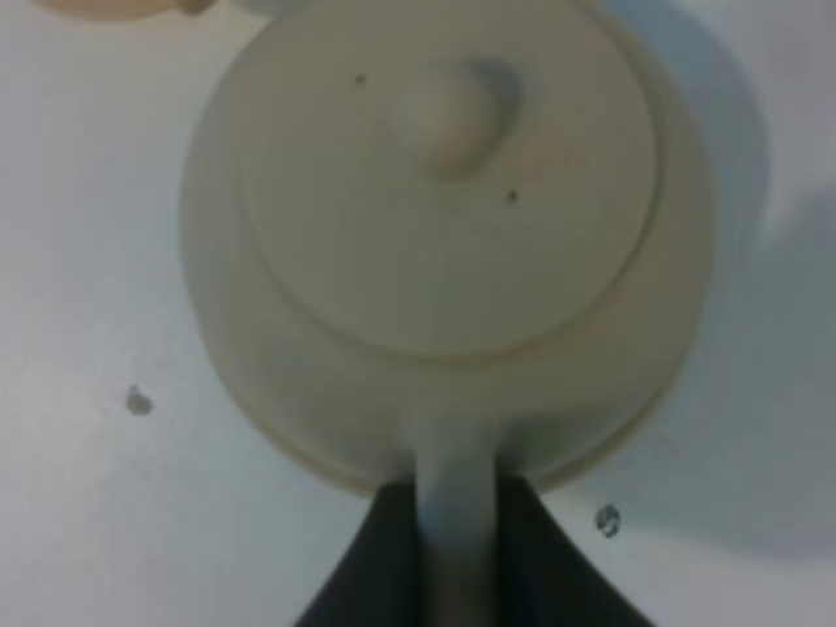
Is the direct distance between the pale beige round ceramic teapot @ x=448, y=199 and the gripper's fingertips at most 27 mm? Answer yes or no. -> no
What displacement of the pale beige round ceramic teapot @ x=448, y=199, in camera-frame left/right, up/down and forward/back, would make it coincide with the teapot lid @ x=393, y=229? Measure in millimeters. -> left 10 / down 6 / forward 0
